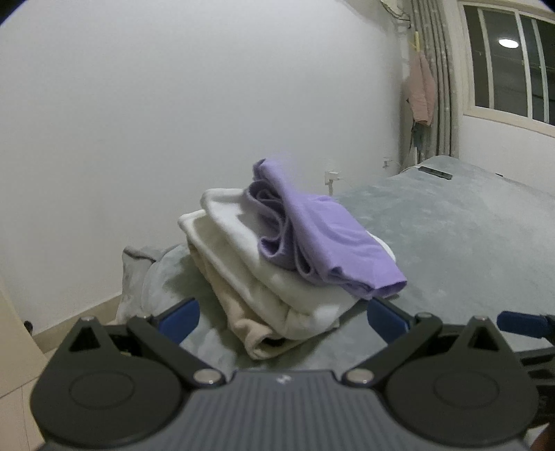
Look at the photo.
(1) What's the z-distance of the white wall located at (x=173, y=121) from the camera?
Solution: About 35.1 inches.
(2) Let me know the depth of the curtain located at (x=441, y=87).
Solution: About 71.7 inches.
(3) Based on this photo, what's the distance between the curtain located at (x=441, y=87) and the dark remote located at (x=435, y=172)?
Solution: About 62.7 inches.
(4) From where this photo was taken, how far away is the white garment located at (x=271, y=274)?
Solution: About 8.4 inches.
(5) What is the distance between the camera and the dark remote located at (x=435, y=172)?
Solution: About 41.3 inches.
